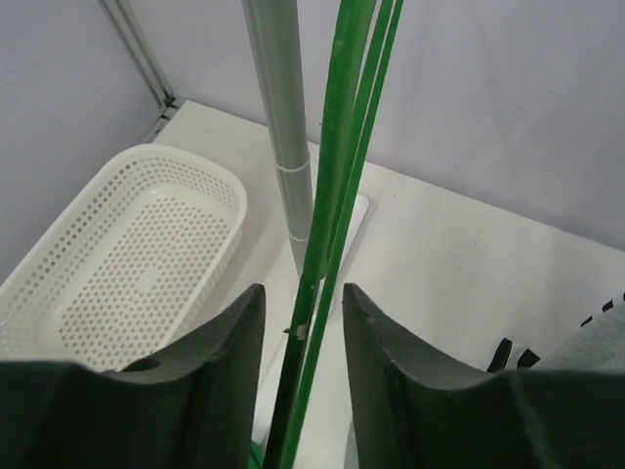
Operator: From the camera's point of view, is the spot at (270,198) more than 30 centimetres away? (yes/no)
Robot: Yes.
